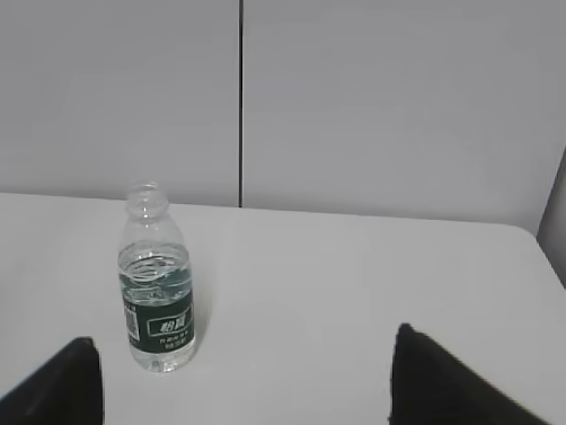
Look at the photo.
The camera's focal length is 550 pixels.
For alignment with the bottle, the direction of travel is left.
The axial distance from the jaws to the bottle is 30.2cm.
